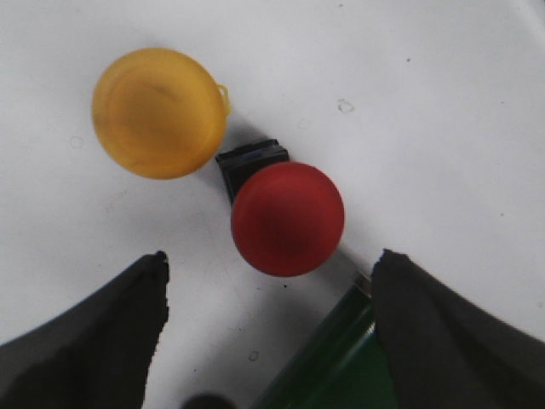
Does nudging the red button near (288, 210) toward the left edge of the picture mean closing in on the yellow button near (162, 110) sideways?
yes
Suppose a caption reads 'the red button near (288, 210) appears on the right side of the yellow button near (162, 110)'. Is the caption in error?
no
